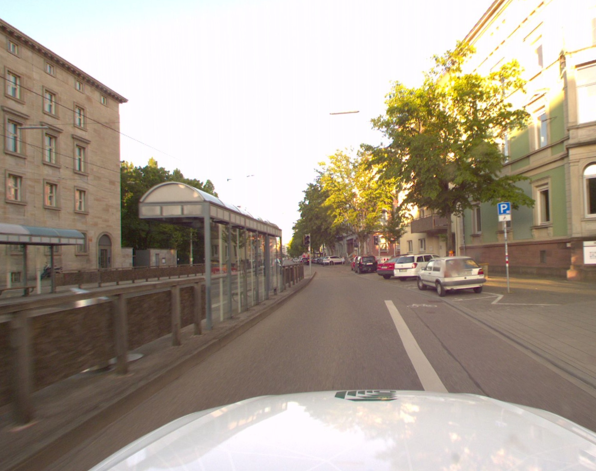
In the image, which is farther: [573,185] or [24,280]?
[24,280]

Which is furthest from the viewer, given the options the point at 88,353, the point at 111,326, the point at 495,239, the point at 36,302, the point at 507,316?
the point at 495,239

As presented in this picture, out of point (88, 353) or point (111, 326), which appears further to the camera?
point (111, 326)

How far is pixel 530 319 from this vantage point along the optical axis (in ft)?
24.2

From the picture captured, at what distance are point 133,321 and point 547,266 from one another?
18.5m

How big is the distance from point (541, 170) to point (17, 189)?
129 ft

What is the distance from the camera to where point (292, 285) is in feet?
64.4

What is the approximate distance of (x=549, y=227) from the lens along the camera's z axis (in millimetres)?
16696

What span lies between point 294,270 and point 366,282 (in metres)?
4.65

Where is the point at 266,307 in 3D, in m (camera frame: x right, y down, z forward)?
(-0.79, 2.04, 10.92)

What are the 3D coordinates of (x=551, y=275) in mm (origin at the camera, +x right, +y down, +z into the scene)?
(12368, 1881, 16381)

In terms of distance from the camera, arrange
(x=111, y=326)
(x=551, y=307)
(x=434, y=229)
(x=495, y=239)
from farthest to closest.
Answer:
1. (x=434, y=229)
2. (x=495, y=239)
3. (x=551, y=307)
4. (x=111, y=326)

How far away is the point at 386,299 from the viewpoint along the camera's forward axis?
13152 mm

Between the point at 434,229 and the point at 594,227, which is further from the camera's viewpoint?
the point at 434,229

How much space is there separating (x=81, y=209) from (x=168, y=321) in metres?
40.8

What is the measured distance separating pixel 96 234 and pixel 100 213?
2.35 metres

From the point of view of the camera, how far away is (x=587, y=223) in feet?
45.2

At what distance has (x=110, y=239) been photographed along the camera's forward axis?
148 feet

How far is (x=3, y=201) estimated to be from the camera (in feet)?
111

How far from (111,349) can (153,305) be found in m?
1.06

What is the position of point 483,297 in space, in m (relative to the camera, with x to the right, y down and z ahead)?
(6.32, 2.07, 11.78)

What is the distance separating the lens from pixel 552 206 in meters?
16.6

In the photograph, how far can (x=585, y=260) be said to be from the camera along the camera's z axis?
44.8ft
